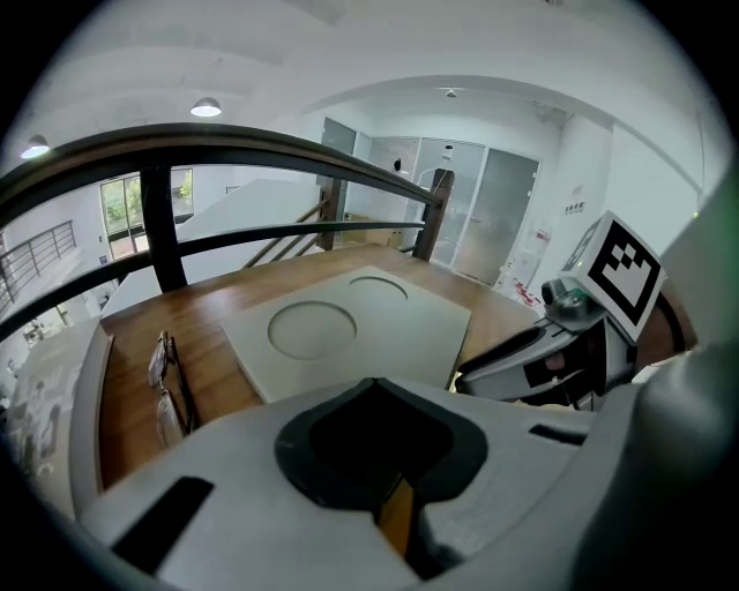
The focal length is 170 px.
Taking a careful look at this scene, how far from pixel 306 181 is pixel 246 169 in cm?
298.5

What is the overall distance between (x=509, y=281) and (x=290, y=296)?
2.560 m

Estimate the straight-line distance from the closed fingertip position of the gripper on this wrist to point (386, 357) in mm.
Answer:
38

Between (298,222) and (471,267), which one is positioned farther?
(471,267)

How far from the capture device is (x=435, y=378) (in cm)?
13.7

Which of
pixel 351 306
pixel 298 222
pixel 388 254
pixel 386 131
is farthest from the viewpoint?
pixel 386 131

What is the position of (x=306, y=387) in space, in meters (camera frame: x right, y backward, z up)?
(-0.046, -0.108, -0.065)

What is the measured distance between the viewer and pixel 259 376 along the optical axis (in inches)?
4.13

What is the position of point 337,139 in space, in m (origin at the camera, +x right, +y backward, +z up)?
(-0.726, -2.855, 3.174)

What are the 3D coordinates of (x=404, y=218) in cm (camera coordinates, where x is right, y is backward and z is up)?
(68.1, -357.8, 162.2)

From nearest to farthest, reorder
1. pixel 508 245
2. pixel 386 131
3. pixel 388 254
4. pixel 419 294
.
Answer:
pixel 419 294 < pixel 388 254 < pixel 508 245 < pixel 386 131

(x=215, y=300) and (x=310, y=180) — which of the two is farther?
(x=310, y=180)

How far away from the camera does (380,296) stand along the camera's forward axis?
23.7 centimetres

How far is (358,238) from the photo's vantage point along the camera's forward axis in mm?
4018

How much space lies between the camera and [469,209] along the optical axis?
9.457ft

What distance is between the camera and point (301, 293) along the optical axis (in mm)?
199

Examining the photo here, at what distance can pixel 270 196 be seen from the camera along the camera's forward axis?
1.632 metres

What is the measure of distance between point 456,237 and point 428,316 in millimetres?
3589

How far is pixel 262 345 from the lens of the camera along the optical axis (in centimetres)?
12.8

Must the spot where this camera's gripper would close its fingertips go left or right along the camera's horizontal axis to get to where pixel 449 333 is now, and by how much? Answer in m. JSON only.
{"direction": "right", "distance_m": 0.081}

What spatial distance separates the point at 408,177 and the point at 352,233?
1.801 metres

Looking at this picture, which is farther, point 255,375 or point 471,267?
point 471,267

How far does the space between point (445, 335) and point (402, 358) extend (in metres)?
0.067

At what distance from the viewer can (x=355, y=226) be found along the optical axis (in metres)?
0.688

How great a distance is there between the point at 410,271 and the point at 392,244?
3.370 m

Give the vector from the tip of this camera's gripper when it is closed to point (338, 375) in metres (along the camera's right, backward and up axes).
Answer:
(-0.034, -0.013, -0.008)
